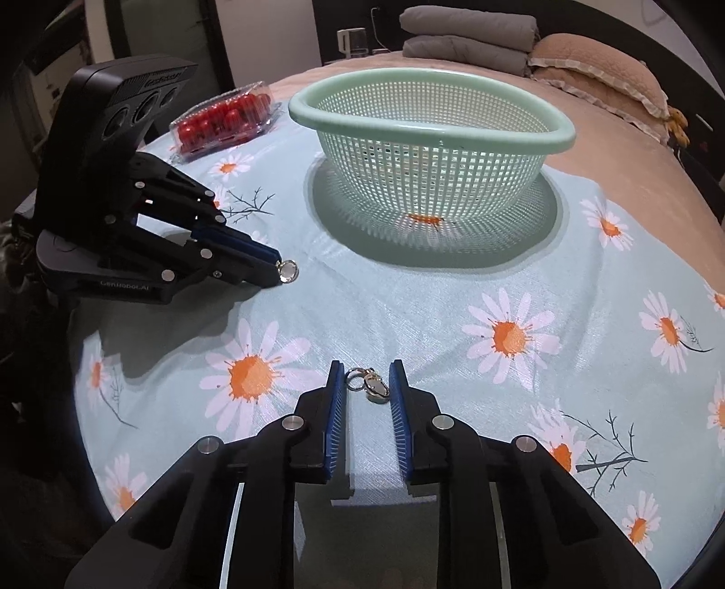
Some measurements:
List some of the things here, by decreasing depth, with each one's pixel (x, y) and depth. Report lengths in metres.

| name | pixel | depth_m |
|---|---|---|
| clear plastic tomato container | [232, 118] | 0.295 |
| green plastic basket | [450, 145] | 0.103 |

